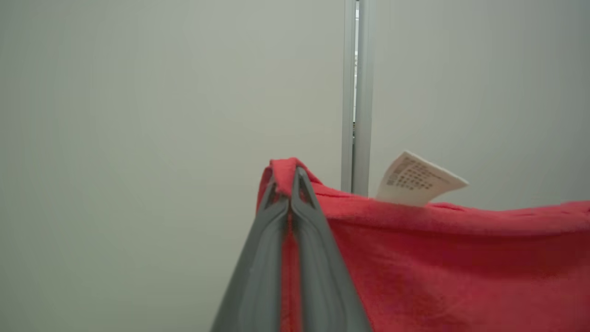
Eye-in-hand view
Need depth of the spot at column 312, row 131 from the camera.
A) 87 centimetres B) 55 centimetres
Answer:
B) 55 centimetres
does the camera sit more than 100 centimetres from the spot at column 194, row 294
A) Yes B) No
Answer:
B) No
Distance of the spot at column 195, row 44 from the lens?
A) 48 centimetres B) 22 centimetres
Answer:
A) 48 centimetres
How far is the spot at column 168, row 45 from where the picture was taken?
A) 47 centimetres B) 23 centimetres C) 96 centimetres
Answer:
A) 47 centimetres
